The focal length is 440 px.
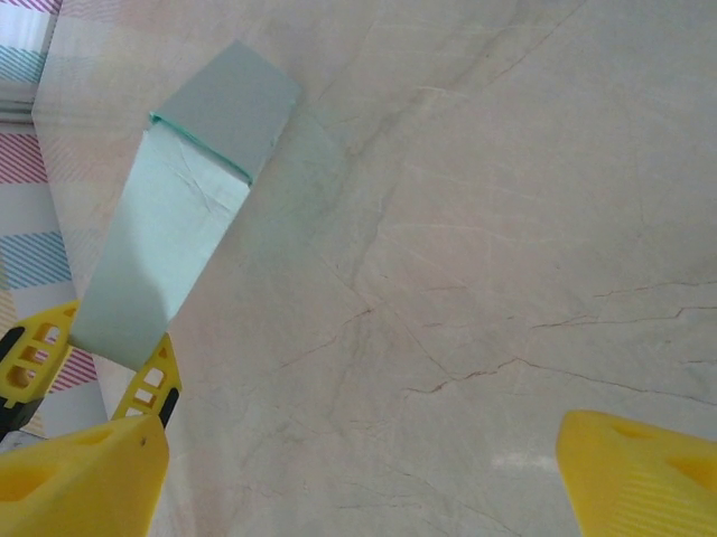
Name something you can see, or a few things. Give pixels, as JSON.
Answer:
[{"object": "end panel", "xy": [231, 107]}]

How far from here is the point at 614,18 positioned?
0.138 m

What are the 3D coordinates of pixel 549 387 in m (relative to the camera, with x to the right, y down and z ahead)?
(0.078, 0.047, 0.174)

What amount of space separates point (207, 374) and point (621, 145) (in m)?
0.361

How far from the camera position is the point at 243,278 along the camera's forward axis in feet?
1.062

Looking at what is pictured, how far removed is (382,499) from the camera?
25.6 cm

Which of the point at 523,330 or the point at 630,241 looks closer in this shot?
the point at 630,241

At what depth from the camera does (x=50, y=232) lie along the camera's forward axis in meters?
0.736

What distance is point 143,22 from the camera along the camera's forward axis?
0.370 metres

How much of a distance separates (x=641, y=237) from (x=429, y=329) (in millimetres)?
97

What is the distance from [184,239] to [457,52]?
137 millimetres

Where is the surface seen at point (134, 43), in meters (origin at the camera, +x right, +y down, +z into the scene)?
(-0.195, -0.203, 0.389)

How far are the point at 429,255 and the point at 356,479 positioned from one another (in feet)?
0.508

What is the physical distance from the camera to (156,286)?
0.204 metres

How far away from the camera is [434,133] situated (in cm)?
19.1

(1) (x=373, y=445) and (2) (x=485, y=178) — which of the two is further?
(1) (x=373, y=445)

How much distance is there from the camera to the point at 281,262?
0.941 feet

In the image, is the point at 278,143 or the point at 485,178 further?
the point at 278,143
